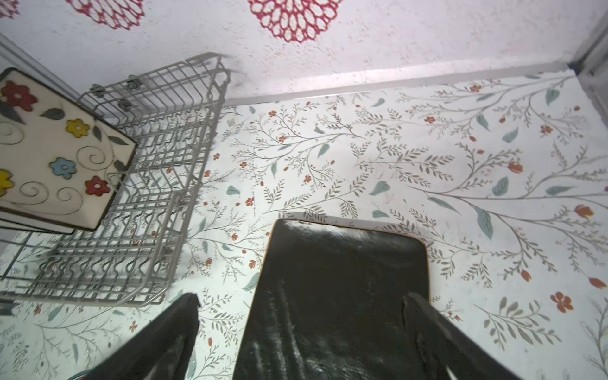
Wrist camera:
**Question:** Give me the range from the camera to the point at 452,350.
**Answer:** Roughly 2.6 inches.

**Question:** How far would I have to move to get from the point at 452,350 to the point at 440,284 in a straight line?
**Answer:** About 9.1 inches.

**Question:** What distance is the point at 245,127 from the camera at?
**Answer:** Roughly 18.4 inches.

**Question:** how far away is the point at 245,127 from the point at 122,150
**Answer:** I'd say 11.7 inches.

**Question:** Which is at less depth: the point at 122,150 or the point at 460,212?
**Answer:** That's the point at 460,212.

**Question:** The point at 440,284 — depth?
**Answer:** 9.9 inches.

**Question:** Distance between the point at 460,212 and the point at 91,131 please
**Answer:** My estimate is 27.1 inches.

